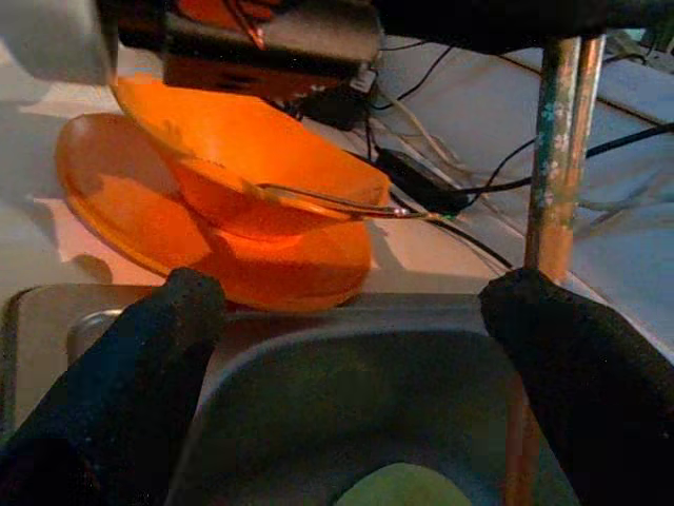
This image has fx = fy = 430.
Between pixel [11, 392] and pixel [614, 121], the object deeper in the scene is pixel [614, 121].
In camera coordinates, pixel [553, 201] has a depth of 97 millimetres.
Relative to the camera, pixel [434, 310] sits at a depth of 333 millimetres.
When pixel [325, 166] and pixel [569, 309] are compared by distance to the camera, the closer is pixel [569, 309].
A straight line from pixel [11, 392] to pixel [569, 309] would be 180 millimetres long.
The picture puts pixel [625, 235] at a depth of 399 millimetres.
